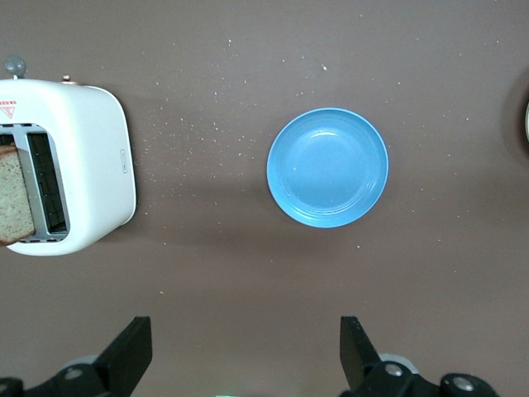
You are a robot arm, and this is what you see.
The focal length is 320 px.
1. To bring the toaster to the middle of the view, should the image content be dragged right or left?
right
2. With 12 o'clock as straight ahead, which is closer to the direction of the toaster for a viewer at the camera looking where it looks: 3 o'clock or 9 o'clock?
9 o'clock
